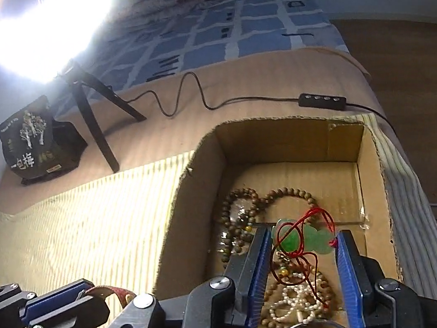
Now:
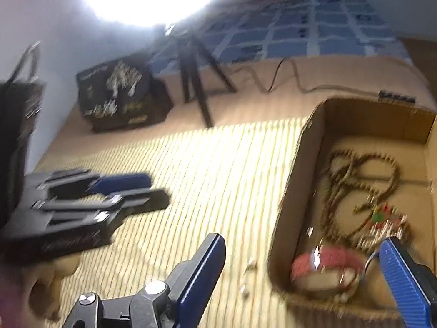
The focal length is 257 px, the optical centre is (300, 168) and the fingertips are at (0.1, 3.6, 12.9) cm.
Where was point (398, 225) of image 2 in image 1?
[319, 286]
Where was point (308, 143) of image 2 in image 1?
[194, 190]
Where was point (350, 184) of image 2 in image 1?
[254, 235]
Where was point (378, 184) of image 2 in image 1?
[291, 229]
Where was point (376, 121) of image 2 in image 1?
[288, 143]
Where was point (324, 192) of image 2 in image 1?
[222, 249]
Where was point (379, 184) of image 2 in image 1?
[293, 230]
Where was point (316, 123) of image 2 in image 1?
[206, 159]
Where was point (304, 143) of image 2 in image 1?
[186, 193]
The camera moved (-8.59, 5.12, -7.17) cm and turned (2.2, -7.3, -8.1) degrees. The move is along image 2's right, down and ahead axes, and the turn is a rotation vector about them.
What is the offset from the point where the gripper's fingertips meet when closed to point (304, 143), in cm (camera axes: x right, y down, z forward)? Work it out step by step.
Same point in image 1: (186, 193)
Lens distortion: too large to triangulate
Depth by eye ≈ 30.2 cm
Right of the camera = (x − centre x) × depth / focal length = (304 − 300) × 30.2 / 257 = 0.5 cm
Down from the camera = (y − centre y) × depth / focal length = (143 − 168) × 30.2 / 257 = -2.9 cm
Offset = (right, down, depth) − fingertips = (0.5, -2.9, 30.2) − (0.1, 3.6, 12.9) = (0.4, -6.5, 17.3) cm
Between the fingers? no
